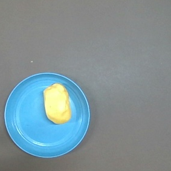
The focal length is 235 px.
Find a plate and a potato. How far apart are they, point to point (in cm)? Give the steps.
Plate: pixel (25, 126), depth ≈ 55.7 cm
Potato: pixel (56, 105), depth ≈ 51.1 cm
Difference across the image ≈ 9.2 cm
Depth difference = 55.7 - 51.1 = 4.6 cm
Total distance = √(difference across the image² + depth difference²) = √(9.2² + 4.6²) = 10.3 cm
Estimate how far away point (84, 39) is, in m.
0.56
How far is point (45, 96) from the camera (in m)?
0.52
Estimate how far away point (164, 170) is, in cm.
57.5
